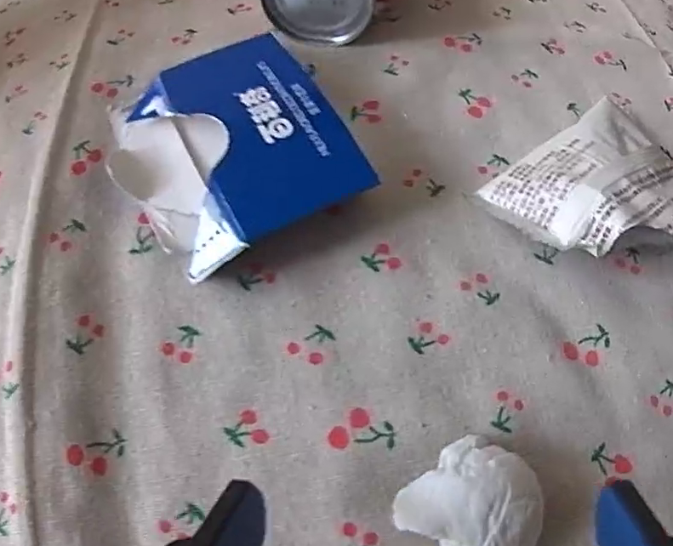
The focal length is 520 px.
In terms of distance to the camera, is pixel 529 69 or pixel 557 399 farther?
pixel 529 69

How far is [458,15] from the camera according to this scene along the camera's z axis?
0.24 meters

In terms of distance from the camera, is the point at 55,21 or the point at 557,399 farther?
the point at 55,21

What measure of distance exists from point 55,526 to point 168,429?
4.6 cm

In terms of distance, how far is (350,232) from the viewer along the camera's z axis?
0.571ft

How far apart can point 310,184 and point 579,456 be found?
11.7cm

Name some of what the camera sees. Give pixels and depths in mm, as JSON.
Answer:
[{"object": "torn blue box", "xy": [259, 146], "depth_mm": 166}, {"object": "cherry-print tablecloth", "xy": [24, 372], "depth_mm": 143}, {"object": "crumpled printed wrapper", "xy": [599, 188], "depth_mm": 157}, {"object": "crumpled white tissue ball", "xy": [470, 515], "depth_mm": 113}]

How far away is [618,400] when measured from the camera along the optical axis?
14.6cm

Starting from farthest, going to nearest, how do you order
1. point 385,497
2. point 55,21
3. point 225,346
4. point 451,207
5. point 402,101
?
point 55,21, point 402,101, point 451,207, point 225,346, point 385,497

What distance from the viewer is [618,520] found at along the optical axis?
0.08 m

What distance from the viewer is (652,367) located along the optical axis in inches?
5.96

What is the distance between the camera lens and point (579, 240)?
15.3cm

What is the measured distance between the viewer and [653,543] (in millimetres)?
69

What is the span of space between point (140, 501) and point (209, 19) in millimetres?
211

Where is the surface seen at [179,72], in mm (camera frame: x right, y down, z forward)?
(-62, -77, 185)

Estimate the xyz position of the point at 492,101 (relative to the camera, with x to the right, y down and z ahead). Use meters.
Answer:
(0.063, -0.075, 0.208)

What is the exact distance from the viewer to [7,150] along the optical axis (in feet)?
0.61

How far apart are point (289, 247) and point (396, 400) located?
6.1 cm
